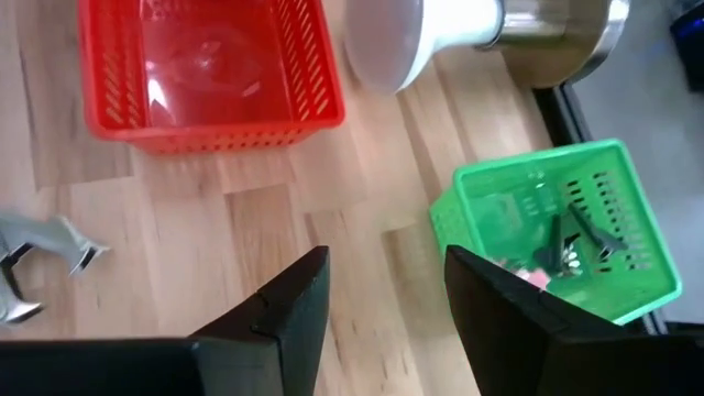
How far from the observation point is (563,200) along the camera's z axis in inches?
11.54

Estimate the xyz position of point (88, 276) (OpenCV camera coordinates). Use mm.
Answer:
(-137, 40, 178)

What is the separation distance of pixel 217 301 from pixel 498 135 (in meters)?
0.246

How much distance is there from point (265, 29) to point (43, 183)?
0.527 feet

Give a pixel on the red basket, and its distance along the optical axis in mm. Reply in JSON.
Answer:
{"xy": [209, 66], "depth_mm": 227}

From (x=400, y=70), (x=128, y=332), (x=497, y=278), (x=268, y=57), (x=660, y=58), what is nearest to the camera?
(x=497, y=278)

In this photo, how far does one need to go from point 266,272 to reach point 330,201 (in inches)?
2.34

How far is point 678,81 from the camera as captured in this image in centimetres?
205.5

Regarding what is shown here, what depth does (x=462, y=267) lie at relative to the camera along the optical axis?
90 mm

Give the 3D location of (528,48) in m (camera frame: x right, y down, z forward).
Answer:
(0.132, -0.116, 0.276)

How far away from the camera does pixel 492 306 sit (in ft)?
0.250

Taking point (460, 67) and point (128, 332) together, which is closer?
point (128, 332)

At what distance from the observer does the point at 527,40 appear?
0.263m

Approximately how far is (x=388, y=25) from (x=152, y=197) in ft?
0.548

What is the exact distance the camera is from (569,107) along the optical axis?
308 millimetres

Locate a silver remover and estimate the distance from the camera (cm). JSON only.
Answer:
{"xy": [46, 235], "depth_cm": 15.8}

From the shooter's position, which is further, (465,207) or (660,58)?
(660,58)

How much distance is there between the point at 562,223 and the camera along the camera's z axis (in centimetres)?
28.0

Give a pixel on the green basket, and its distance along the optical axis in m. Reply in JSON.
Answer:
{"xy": [551, 230], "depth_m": 0.286}

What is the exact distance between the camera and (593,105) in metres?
1.759
